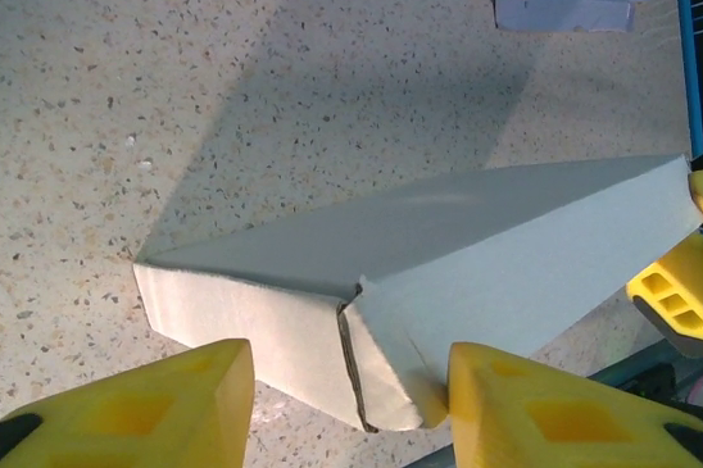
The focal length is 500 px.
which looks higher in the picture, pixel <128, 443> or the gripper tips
The gripper tips
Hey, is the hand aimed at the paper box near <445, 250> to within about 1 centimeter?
No
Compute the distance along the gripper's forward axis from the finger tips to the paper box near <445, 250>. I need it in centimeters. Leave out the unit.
2.5
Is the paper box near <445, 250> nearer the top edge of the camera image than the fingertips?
Yes
